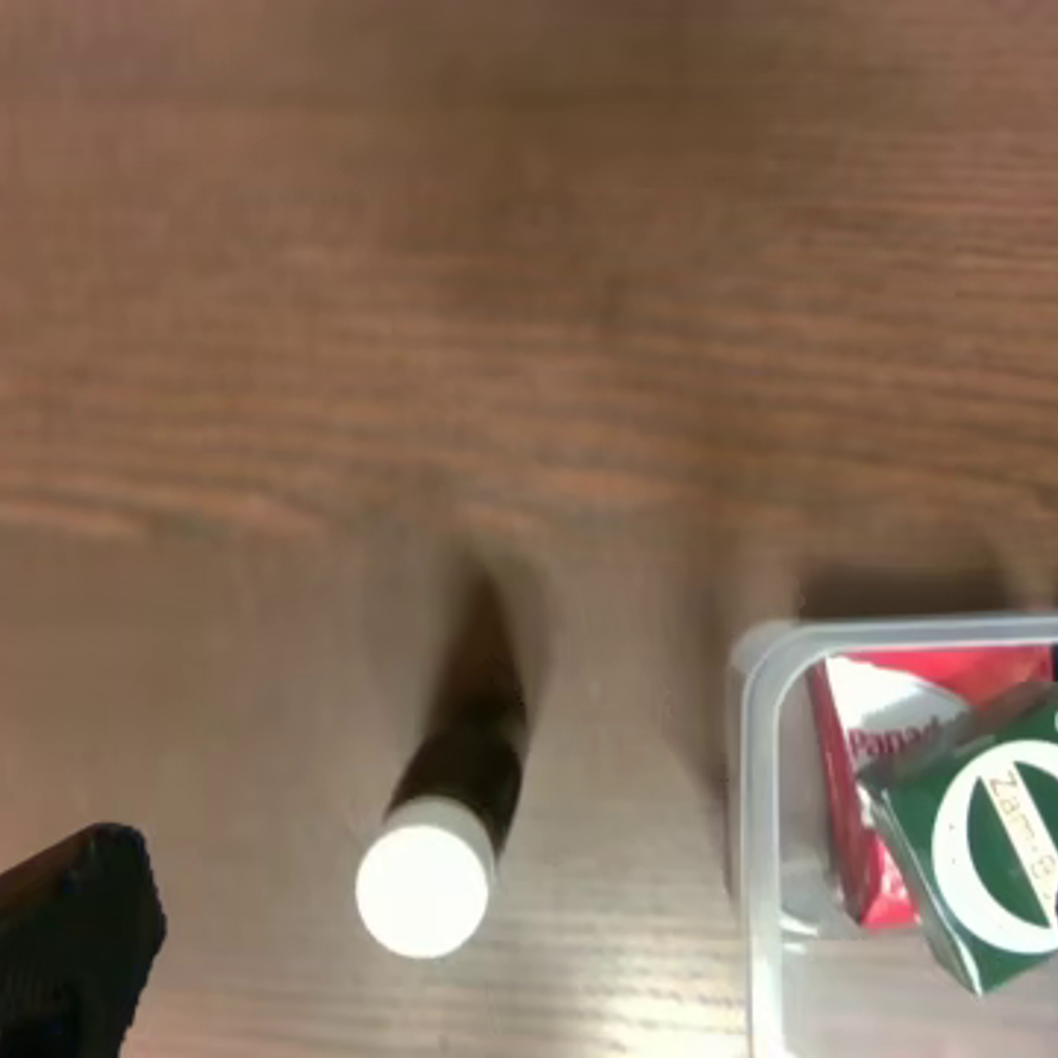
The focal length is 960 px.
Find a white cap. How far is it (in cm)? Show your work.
Location: (424, 871)
Endpoints: (391, 950), (464, 805)
Size in the image = √((464 - 391)² + (950 - 805)²) = 162 px
Actual size ≈ 3.4 cm
Distance from the camera = focal length · actual size / size in the image = 960 · 3.4 / 162 = 20.1 cm
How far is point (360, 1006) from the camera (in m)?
0.323
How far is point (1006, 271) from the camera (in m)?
0.324
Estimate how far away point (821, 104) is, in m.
0.322
